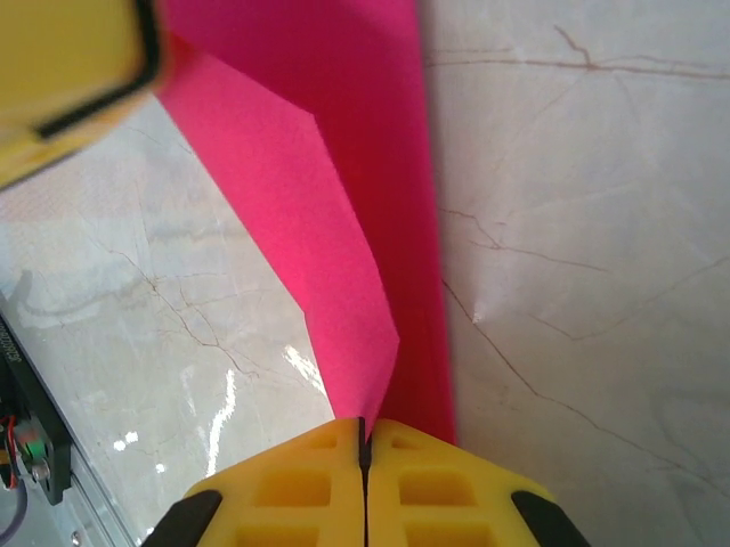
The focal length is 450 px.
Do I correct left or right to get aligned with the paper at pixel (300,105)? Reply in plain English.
In this image, the paper at pixel (300,105) sits on the gripper's left.

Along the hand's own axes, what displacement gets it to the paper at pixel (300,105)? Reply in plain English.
Measured from the fingertips in the gripper's frame, the paper at pixel (300,105) lies 0.5 inches to the left, 2.5 inches up and 1.1 inches forward.

